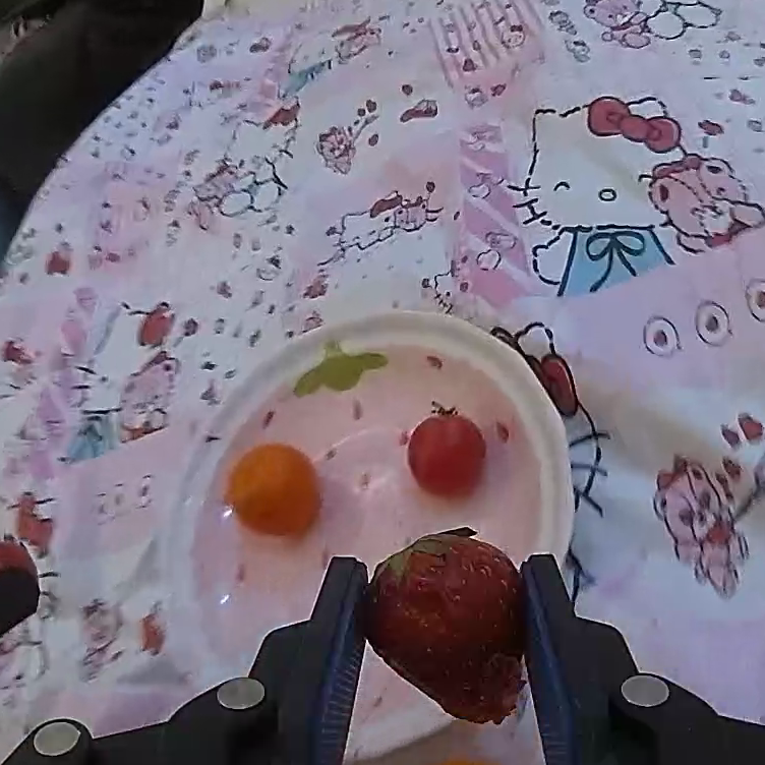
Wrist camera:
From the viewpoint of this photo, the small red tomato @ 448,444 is 25.1 cm away.
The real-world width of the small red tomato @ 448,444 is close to 3.4 cm.
